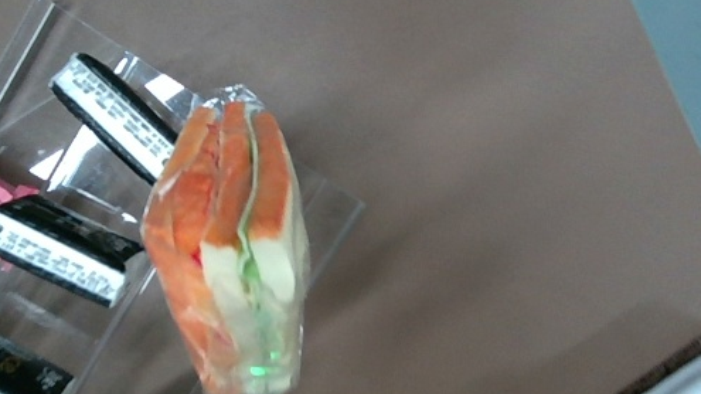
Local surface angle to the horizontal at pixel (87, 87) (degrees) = 6
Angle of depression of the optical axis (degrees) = 80
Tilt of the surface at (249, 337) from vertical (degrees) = 45
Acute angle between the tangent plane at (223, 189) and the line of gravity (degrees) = 27
